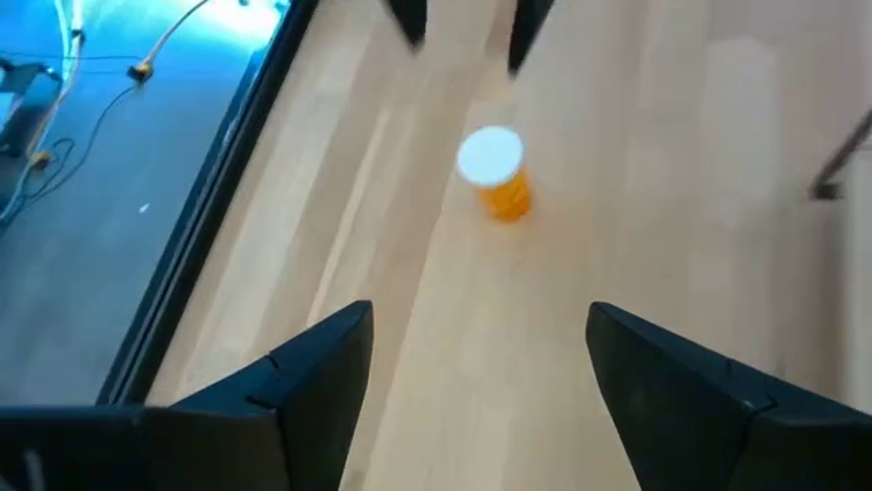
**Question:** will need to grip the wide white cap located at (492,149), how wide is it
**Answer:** 4.6 cm

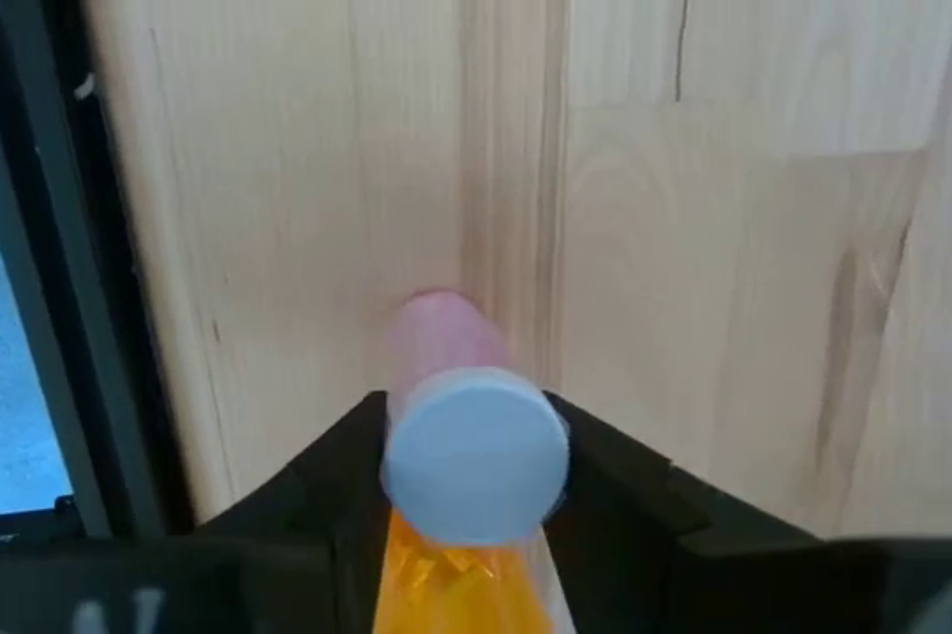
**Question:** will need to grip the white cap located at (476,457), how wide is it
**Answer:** 2.6 cm

